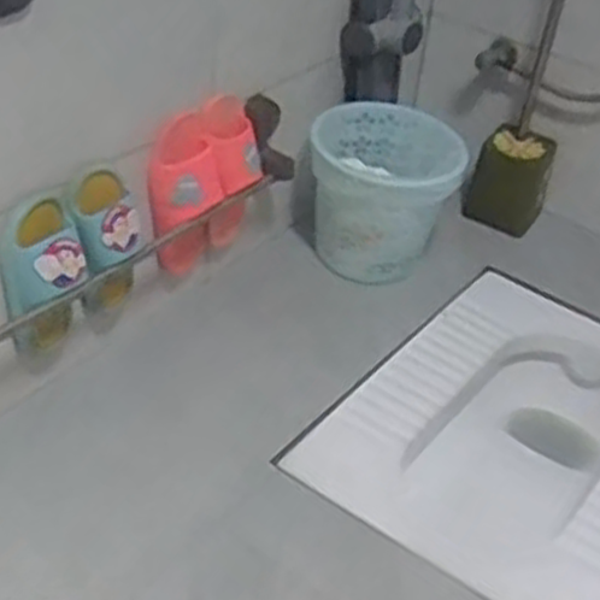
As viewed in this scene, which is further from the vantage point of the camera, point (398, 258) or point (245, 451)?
point (398, 258)

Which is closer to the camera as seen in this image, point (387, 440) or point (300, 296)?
point (387, 440)

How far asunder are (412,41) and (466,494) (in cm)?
72.8

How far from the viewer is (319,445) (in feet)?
3.82

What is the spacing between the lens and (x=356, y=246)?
1411 mm

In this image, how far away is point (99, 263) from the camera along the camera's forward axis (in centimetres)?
111.6

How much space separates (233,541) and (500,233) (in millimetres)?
757

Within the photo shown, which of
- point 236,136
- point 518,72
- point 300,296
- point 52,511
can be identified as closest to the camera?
point 52,511

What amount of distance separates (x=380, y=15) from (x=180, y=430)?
2.310ft

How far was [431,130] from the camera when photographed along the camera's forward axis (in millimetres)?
1467

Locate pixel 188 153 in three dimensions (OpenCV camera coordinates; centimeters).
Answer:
(-13.9, -18.3, 120.1)

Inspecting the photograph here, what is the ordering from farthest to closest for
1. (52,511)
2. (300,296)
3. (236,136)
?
1. (300,296)
2. (236,136)
3. (52,511)

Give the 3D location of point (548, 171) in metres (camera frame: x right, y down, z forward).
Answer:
(0.412, -0.212, 1.576)

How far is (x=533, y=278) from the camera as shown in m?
1.57

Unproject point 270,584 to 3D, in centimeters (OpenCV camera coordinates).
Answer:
(-3.1, 30.5, 102.8)

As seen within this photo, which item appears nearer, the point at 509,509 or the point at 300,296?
the point at 509,509

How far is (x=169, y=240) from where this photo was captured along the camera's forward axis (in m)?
1.25

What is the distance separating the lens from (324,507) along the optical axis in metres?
1.11

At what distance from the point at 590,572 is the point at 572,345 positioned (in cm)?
41.9

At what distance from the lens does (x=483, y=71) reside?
1.58 m

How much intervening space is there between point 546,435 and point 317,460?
442 mm

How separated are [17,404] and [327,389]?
1.339 ft

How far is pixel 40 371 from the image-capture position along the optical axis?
1.20 meters
